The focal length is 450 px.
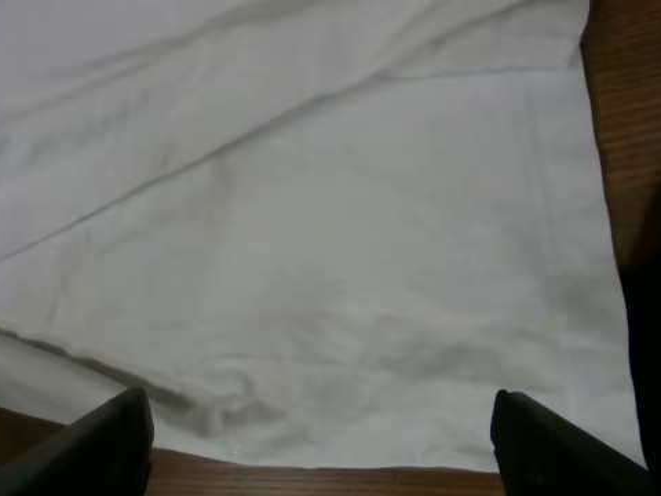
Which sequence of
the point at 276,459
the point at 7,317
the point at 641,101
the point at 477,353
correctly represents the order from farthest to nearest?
1. the point at 7,317
2. the point at 276,459
3. the point at 477,353
4. the point at 641,101

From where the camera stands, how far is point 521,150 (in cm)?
18.0

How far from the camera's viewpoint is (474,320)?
0.199 metres

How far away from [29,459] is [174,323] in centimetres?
18.9

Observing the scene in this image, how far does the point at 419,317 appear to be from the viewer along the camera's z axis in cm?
20.6

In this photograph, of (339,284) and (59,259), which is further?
(59,259)

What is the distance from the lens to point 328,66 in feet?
0.640

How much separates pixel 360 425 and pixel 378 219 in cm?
10.5

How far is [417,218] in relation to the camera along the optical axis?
0.197 m

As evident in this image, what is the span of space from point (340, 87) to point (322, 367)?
0.439ft

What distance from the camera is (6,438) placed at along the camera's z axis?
306 millimetres

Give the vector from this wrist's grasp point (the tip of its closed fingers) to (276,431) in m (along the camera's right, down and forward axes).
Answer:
(-0.029, 0.065, 0.147)

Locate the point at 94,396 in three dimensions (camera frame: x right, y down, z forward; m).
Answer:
(-0.144, 0.090, 0.271)

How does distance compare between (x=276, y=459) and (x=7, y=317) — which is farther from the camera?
(x=7, y=317)

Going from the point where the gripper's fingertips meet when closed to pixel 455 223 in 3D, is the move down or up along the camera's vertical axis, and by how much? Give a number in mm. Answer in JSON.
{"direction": "up", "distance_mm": 45}

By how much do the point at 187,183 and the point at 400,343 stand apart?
13.2cm

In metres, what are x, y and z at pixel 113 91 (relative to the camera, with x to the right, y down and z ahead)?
(-0.111, -0.080, 0.228)

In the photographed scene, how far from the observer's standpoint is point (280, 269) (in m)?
0.221

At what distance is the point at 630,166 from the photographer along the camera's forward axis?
17.0 cm

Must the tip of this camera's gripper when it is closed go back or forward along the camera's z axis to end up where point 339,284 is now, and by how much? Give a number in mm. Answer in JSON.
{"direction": "forward", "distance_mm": 119}

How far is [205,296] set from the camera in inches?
9.33

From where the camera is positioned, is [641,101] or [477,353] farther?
[477,353]

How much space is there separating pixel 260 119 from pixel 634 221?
0.163 metres

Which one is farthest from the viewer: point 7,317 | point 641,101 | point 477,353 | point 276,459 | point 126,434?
point 7,317

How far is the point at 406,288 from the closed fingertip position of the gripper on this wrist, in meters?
0.116

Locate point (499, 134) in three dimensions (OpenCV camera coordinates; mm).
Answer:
(69, -46, 181)

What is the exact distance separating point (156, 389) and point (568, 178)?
240 mm
